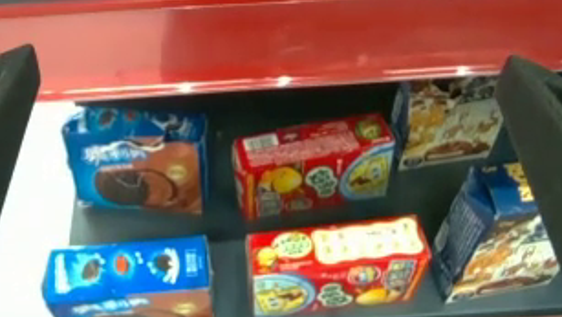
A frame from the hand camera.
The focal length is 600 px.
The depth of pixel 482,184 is 18 inches.
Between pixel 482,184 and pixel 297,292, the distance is 7 inches.
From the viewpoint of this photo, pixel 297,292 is 20 inches away.
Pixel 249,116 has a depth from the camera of 23 inches.
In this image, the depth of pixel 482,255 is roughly 20 inches.
